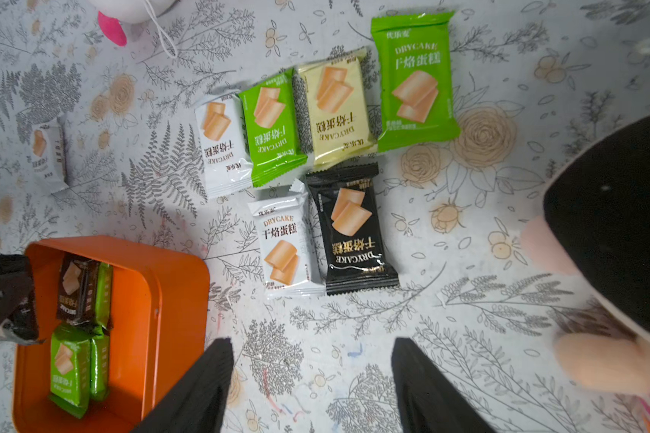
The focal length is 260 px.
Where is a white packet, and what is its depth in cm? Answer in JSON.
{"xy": [289, 262], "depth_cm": 20.1}
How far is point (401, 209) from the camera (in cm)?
18.7
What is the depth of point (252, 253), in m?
0.231
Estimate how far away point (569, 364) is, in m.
0.140
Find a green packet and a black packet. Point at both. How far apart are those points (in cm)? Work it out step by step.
Green packet: at (412, 37), depth ≈ 17.0 cm
Black packet: at (359, 269), depth ≈ 18.3 cm
Offset across the image ≈ 15.1 cm
Depth offset = 18.3 − 17.0 = 1.3 cm
Total distance = √(offset across the image² + depth offset²) = √(15.1² + 1.3²) = 15.2 cm
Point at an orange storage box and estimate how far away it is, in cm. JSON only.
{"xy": [160, 283], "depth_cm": 19.9}
